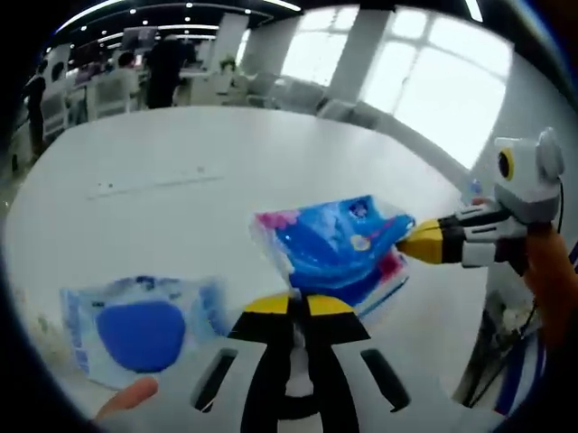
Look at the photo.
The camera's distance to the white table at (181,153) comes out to 370 millimeters.
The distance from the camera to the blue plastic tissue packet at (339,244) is 138 millimeters.
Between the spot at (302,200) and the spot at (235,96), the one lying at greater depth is the spot at (235,96).
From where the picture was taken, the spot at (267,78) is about 2216 millimeters away.
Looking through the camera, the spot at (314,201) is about 373 millimeters away.
